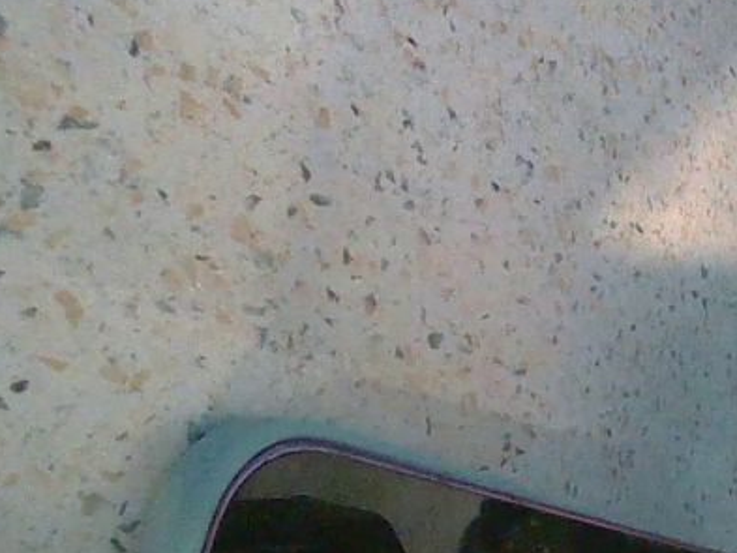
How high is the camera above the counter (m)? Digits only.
0.089
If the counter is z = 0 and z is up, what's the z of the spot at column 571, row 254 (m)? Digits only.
0.000
